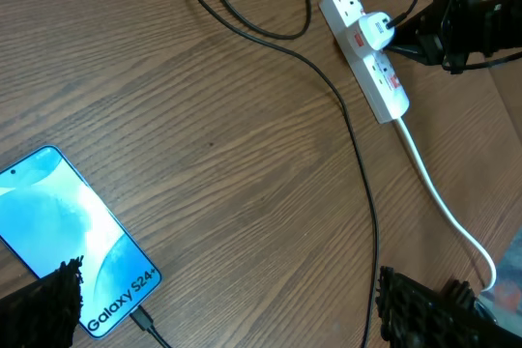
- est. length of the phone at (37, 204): 156 millimetres
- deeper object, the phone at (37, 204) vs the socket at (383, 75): The socket
